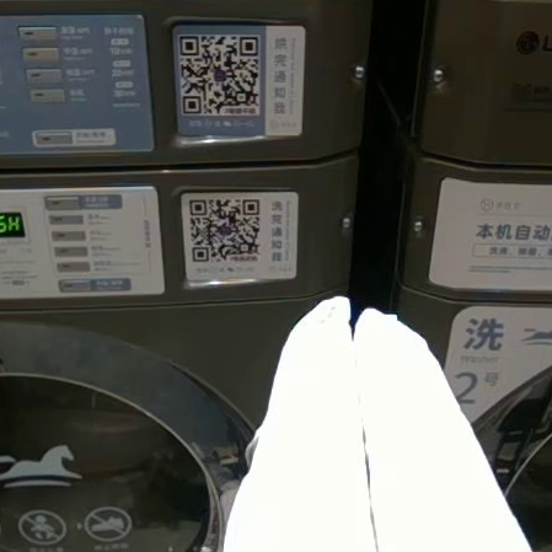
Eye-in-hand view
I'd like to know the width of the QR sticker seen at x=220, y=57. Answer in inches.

2.5 inches

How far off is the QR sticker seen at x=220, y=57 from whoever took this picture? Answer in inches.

24.2 inches

